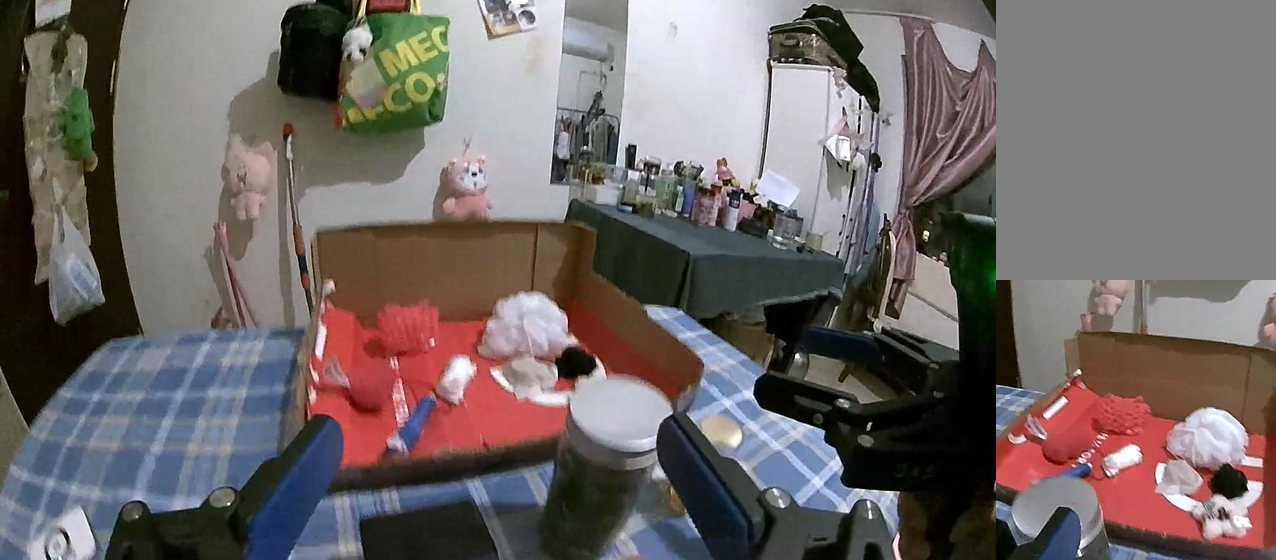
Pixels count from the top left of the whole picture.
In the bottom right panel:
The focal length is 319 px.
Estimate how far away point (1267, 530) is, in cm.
32.1
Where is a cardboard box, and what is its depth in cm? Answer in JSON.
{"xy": [1187, 367], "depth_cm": 47.6}
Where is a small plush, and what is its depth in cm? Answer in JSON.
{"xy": [1221, 513], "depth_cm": 32.9}
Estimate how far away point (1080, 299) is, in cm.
139.6
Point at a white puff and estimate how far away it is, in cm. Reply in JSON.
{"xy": [1206, 436], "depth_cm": 39.2}
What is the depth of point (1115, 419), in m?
0.457
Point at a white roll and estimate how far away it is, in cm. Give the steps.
Pixel: (1122, 458)
Endpoints: (1102, 469), (1141, 450)
Size in the image = sqrt((1141 - 1102)**2 + (469 - 450)**2) = 43 px
Physical size ~ 5.5 cm
Distance = focal length * physical size / size in the image = 319 * 5.5 / 43 = 40.8 cm
